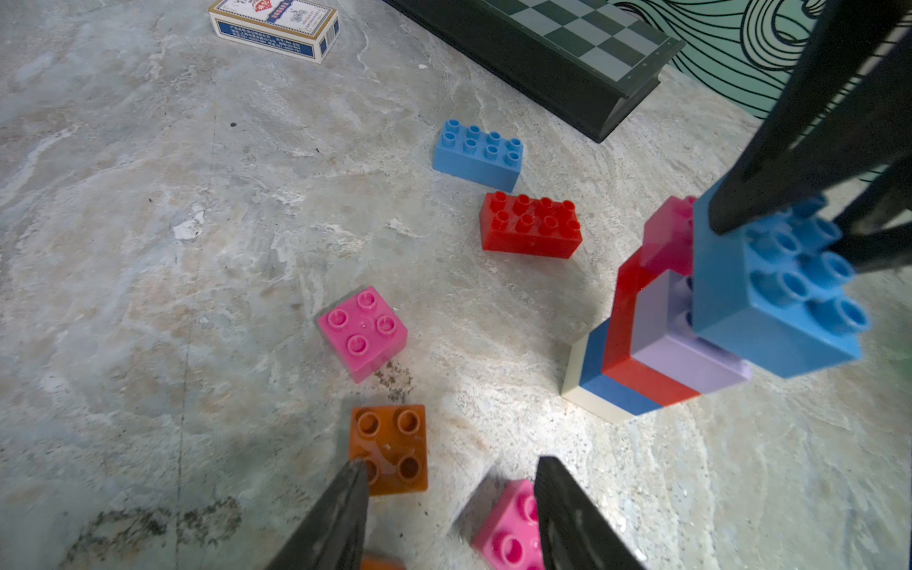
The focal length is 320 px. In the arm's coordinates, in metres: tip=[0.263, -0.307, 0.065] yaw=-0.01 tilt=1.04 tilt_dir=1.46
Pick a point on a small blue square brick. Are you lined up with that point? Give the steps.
Small blue square brick: pixel (473, 155)
Where the gripper would land if lowered vertically: (430, 482)
Gap right in the image: about 0.024 m
Gap up in the image: about 0.191 m
Image right, in the arm's axes = (cos(yaw), sin(yaw)) = (cos(-0.01), sin(-0.01)) = (1.000, -0.010)
Image up, in the arm's axes = (-sin(yaw), cos(yaw)) = (0.010, 1.000)
Move = gap right * image right + gap up * image up = 0.024 * (1.000, -0.010) + 0.191 * (0.010, 1.000) = (0.026, 0.191) m
New position = tip + move = (0.263, -0.307) + (0.026, 0.191) = (0.289, -0.116) m
Length of the move = sqrt(0.026^2 + 0.191^2) = 0.193 m
Lined up (within 0.02 m)? 0.193 >= 0.02, so no
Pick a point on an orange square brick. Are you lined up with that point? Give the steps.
Orange square brick: pixel (387, 434)
Where the gripper would land if lowered vertically: (430, 482)
Gap right in the image: about -0.020 m
Gap up in the image: about 0.016 m
Image right, in the arm's axes = (cos(yaw), sin(yaw)) = (cos(-0.01), sin(-0.01)) = (1.000, -0.010)
Image up, in the arm's axes = (-sin(yaw), cos(yaw)) = (0.010, 1.000)
Move = gap right * image right + gap up * image up = -0.020 * (1.000, -0.010) + 0.016 * (0.010, 1.000) = (-0.020, 0.016) m
New position = tip + move = (0.263, -0.307) + (-0.020, 0.016) = (0.243, -0.291) m
Length of the move = sqrt((-0.020)^2 + 0.016^2) = 0.026 m
Lined up (within 0.02 m)? 0.026 >= 0.02, so no
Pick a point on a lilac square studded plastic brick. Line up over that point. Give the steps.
Lilac square studded plastic brick: pixel (666, 345)
Where the gripper would land if lowered vertically: (430, 482)
Gap right in the image: about 0.076 m
Gap up in the image: about 0.036 m
Image right, in the arm's axes = (cos(yaw), sin(yaw)) = (cos(-0.01), sin(-0.01)) = (1.000, -0.010)
Image up, in the arm's axes = (-sin(yaw), cos(yaw)) = (0.010, 1.000)
Move = gap right * image right + gap up * image up = 0.076 * (1.000, -0.010) + 0.036 * (0.010, 1.000) = (0.076, 0.035) m
New position = tip + move = (0.263, -0.307) + (0.076, 0.035) = (0.339, -0.272) m
Length of the move = sqrt(0.076^2 + 0.035^2) = 0.084 m
Lined up to begin with (within 0.02 m)? 0.084 >= 0.02, so no
